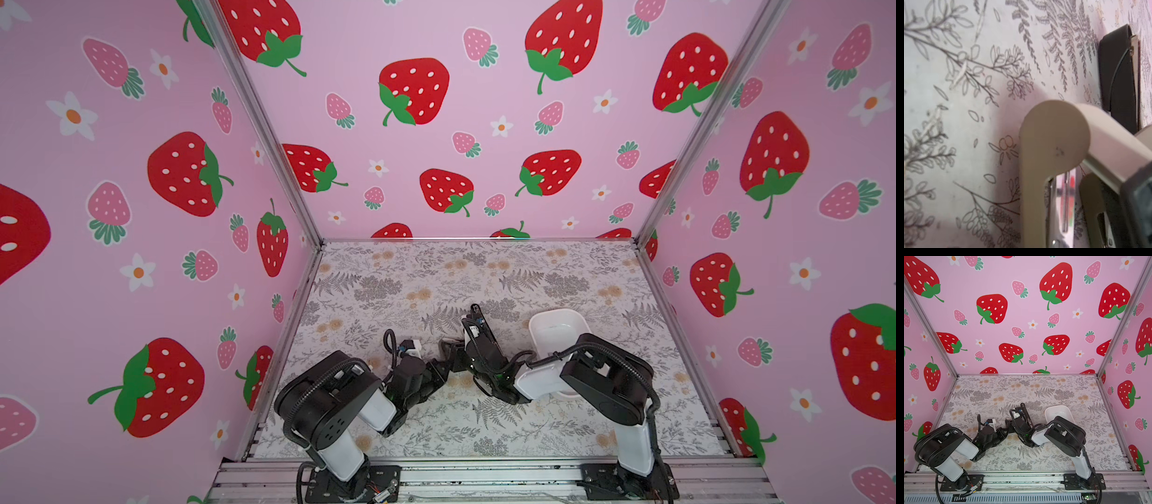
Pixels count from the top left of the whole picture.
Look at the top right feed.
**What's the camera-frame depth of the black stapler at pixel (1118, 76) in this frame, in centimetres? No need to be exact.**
around 19 cm

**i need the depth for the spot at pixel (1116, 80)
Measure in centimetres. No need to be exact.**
around 19 cm

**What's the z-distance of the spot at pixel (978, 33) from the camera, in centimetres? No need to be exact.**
around 10 cm

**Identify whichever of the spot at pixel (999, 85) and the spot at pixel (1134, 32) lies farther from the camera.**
the spot at pixel (1134, 32)

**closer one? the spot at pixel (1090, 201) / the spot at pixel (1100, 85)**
the spot at pixel (1090, 201)

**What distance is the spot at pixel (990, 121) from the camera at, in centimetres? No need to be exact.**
around 9 cm

